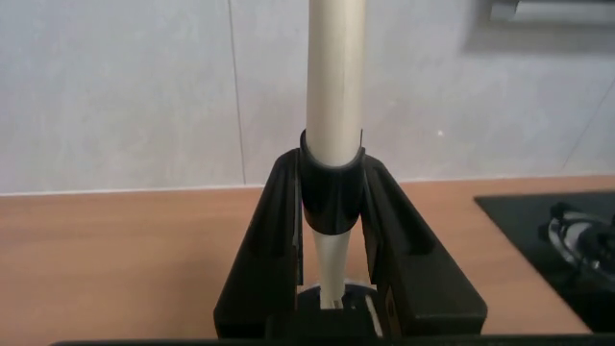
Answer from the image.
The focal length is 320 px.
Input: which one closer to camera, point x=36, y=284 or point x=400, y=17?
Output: point x=36, y=284
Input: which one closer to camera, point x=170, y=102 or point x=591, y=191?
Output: point x=170, y=102
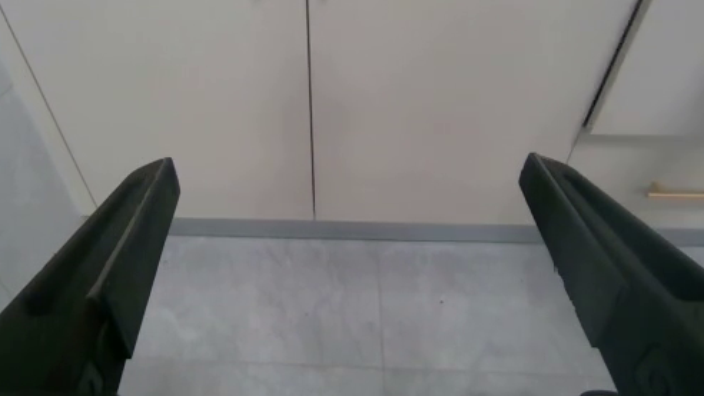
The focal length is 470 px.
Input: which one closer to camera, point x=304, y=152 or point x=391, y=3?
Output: point x=391, y=3
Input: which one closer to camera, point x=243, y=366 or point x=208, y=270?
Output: point x=243, y=366
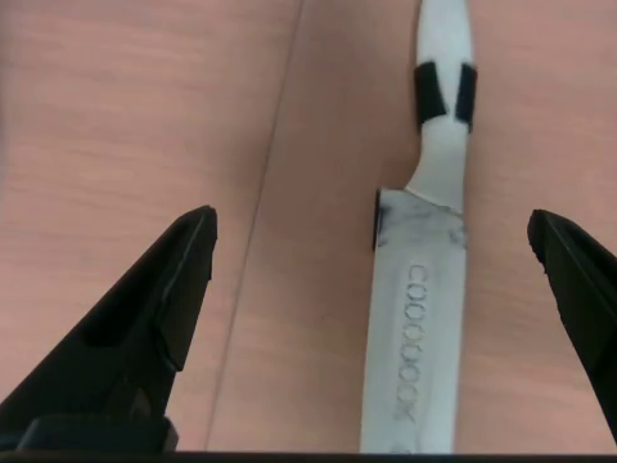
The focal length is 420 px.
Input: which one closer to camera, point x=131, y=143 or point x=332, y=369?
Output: point x=332, y=369
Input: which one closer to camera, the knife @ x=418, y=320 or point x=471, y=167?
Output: the knife @ x=418, y=320
